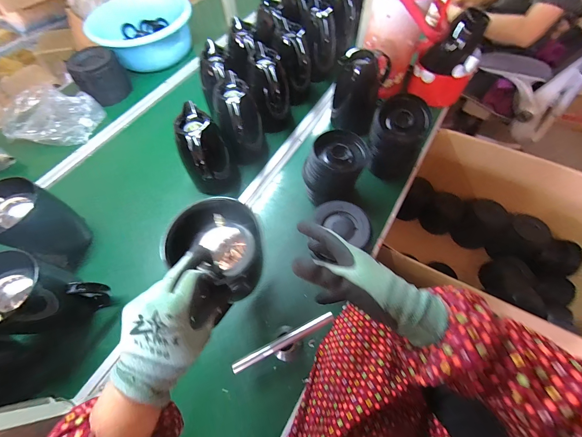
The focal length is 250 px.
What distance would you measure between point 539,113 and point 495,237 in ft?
1.982

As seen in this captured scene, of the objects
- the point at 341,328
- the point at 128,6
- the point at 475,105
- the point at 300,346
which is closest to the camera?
the point at 341,328

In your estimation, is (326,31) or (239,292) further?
(326,31)

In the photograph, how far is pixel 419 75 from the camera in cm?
80.1

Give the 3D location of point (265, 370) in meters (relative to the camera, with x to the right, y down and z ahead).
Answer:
(-0.049, 0.297, 0.497)

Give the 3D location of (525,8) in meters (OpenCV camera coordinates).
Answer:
(0.841, -0.755, 0.916)

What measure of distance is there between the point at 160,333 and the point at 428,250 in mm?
1067

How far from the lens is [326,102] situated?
84.7cm

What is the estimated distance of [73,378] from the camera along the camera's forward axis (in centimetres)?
53.7

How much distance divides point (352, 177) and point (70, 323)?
2.252 feet

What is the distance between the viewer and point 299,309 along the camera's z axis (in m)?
0.548

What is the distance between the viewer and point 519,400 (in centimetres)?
21.5

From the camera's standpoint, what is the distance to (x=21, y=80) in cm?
118.2

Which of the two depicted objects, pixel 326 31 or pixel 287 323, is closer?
pixel 287 323

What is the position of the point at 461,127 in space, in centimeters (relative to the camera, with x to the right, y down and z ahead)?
(110.8, -58.8, 165.2)

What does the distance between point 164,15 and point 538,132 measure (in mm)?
1865

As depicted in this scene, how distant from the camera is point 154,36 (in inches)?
36.94

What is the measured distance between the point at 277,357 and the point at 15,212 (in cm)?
59.5

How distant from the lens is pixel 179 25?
95.6 centimetres

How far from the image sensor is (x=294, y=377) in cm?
50.1

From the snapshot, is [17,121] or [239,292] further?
[17,121]

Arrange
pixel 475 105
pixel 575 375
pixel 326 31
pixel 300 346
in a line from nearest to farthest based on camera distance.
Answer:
1. pixel 575 375
2. pixel 300 346
3. pixel 326 31
4. pixel 475 105

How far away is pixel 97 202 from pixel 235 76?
0.498 m
